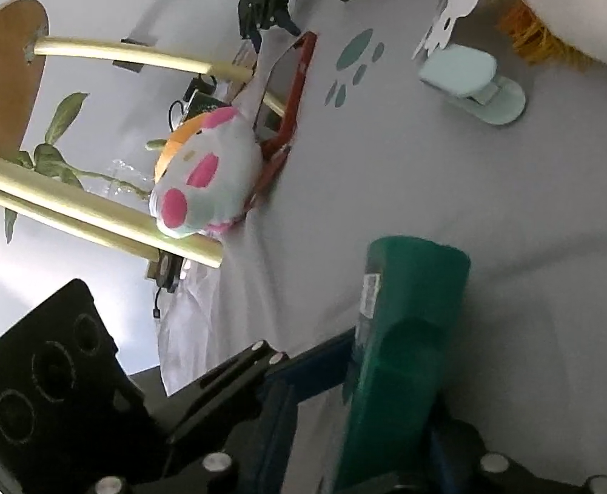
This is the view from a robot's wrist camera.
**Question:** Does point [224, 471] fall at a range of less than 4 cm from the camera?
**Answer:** No

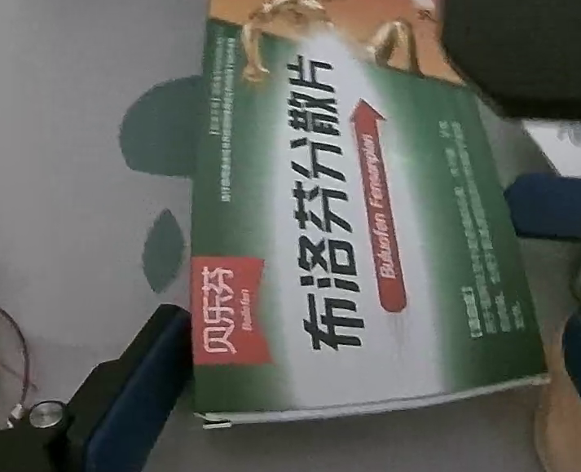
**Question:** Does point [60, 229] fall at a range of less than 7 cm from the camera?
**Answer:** No

